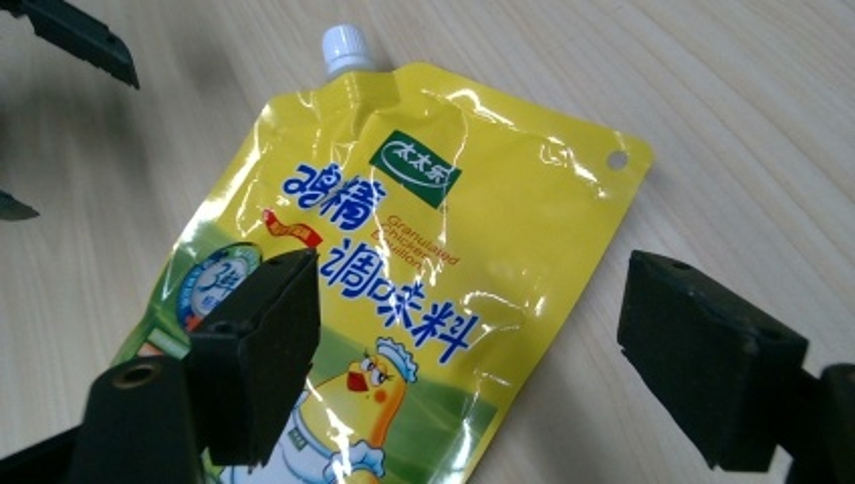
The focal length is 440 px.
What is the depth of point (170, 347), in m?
0.167
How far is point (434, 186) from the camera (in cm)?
17.0
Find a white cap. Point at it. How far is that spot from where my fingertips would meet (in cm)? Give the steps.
Where the fingertips would meet: pixel (461, 267), depth ≈ 11.2 cm
White cap: pixel (347, 49), depth ≈ 18.3 cm
Ahead = object depth - fingertip depth = 18.3 - 11.2 = 7.1 cm
Right of the fingertips ≈ -4.2 cm
Down from the fingertips ≈ -8.7 cm
Distance = √(ahead² + right² + down²) = √(7.1² + (-4.2)² + (-8.7)²) = 12.0 cm
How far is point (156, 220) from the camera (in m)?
0.215
